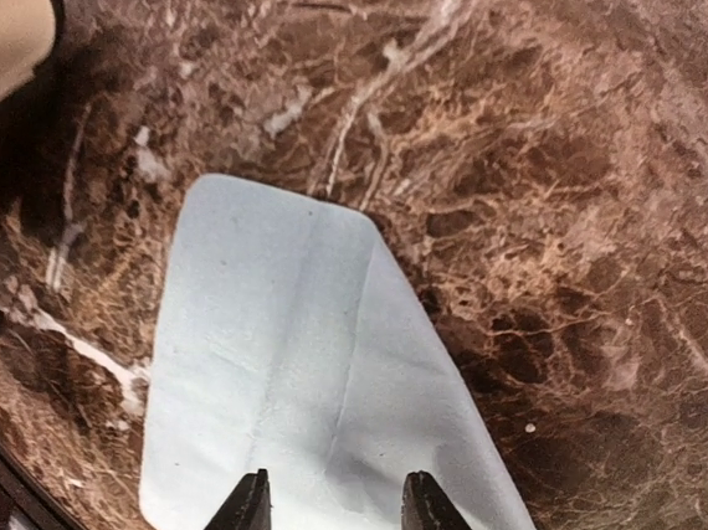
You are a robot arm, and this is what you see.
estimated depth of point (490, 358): 9.8 cm.
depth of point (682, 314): 8.5 cm.
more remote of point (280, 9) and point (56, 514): Point (56, 514).
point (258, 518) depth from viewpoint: 8.3 cm.
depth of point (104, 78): 11.8 cm.
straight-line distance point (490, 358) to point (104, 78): 14.7 cm.
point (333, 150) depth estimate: 10.2 cm.
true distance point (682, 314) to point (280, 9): 13.2 cm.
